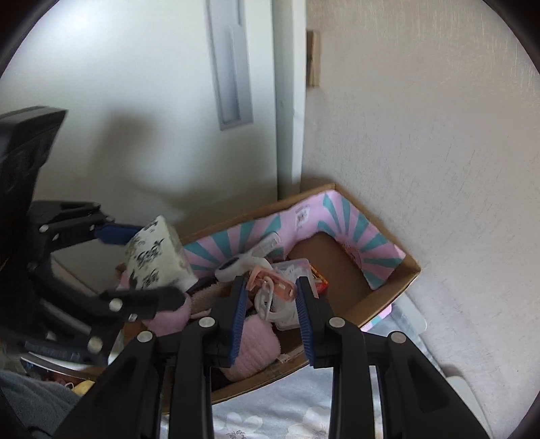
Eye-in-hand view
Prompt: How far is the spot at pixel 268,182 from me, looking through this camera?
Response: 36.5 cm

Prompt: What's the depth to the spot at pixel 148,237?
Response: 13.8 cm

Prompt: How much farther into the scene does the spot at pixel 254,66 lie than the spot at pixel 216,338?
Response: 14.1 cm

